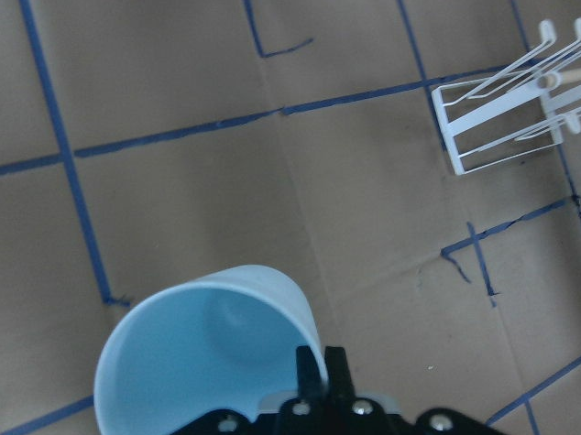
Work out how far the spot at pixel (327, 313) is from the camera's viewpoint. Give it in centimeters. Number only. 52.2
Work out how far the spot at pixel (513, 14) is from the camera's viewpoint. Give it in centimeters. Number only. 72.1
Work out how far the spot at pixel (125, 359) is from the camera's viewpoint. Give it in centimeters. Number only. 16.8
Work out how far the spot at pixel (195, 319) is from the camera's viewpoint. Give it in centimeters. Number only. 20.0
Work out how far the spot at pixel (129, 270) is from the camera's viewpoint. Give it in centimeters. Number only. 44.9
